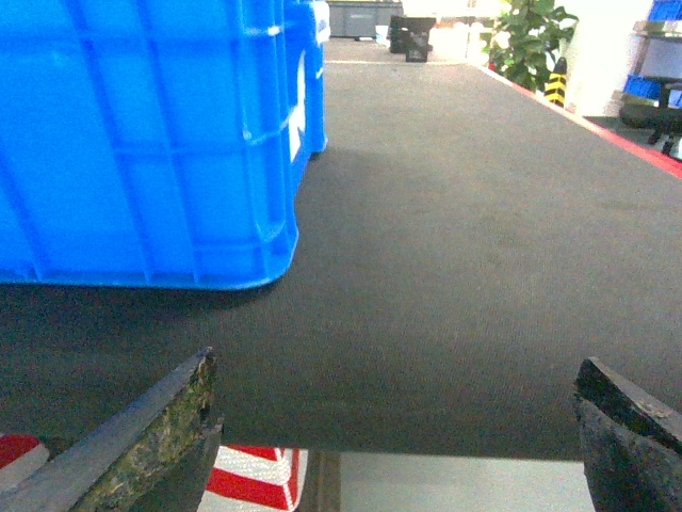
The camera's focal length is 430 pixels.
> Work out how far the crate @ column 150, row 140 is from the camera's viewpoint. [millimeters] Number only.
213
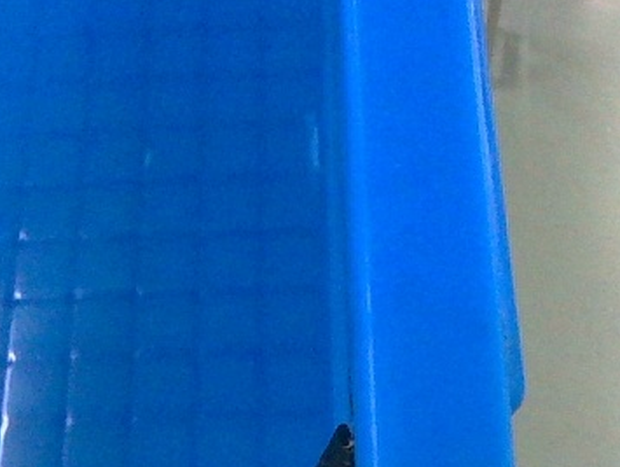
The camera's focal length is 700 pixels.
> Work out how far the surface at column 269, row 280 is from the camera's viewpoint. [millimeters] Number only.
240
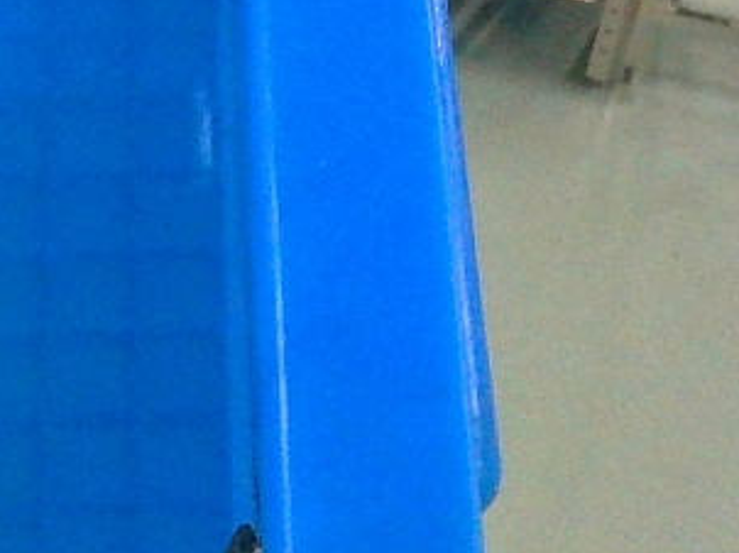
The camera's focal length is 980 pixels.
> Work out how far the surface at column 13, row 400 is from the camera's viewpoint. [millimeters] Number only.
224
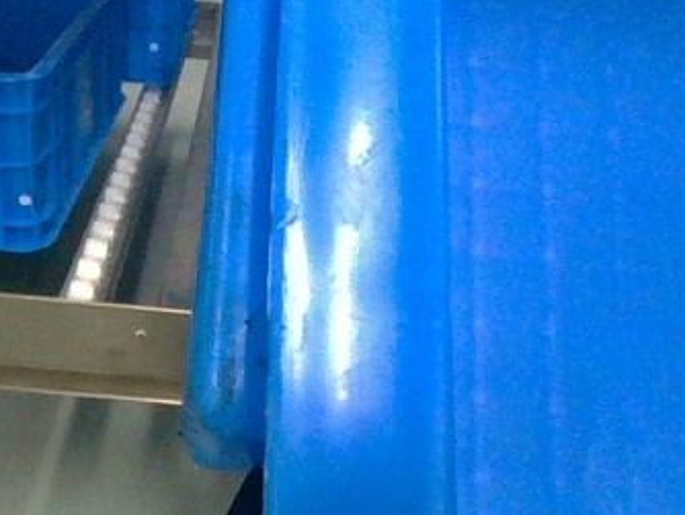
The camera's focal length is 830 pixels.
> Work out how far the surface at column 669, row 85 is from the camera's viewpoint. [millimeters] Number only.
276
